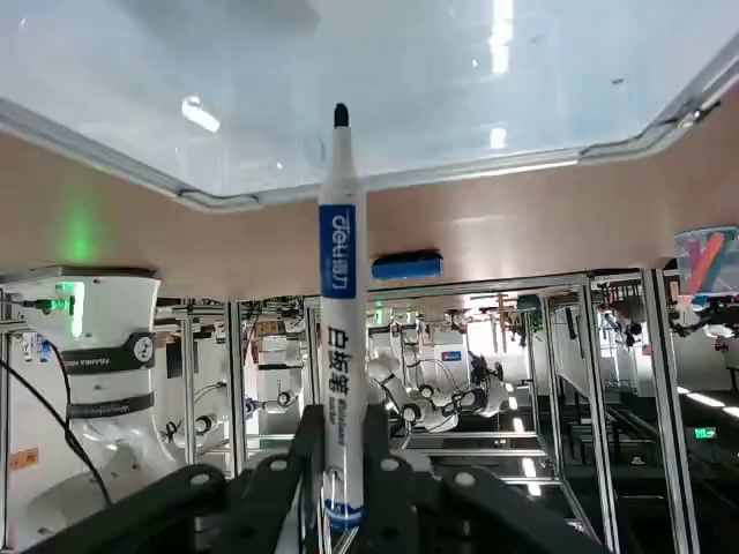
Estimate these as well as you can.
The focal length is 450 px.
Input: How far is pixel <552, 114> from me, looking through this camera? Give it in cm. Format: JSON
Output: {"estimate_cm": 21}
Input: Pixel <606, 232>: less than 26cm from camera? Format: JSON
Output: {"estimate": false}
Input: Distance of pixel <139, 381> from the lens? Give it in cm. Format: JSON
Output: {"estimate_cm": 65}
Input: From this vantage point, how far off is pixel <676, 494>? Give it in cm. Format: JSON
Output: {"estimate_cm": 103}
